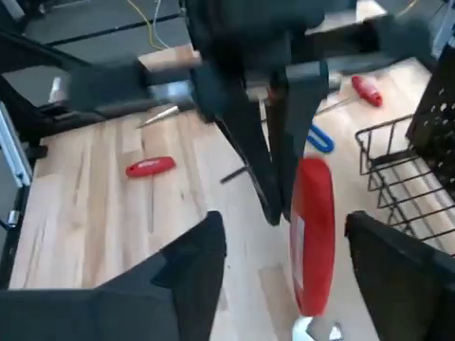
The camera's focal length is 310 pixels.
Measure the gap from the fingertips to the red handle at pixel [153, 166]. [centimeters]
41.6 cm
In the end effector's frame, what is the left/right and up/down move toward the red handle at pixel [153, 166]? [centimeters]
left 17.8 cm and down 10.7 cm
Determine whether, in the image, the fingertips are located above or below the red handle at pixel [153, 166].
below
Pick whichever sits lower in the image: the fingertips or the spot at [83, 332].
the spot at [83, 332]
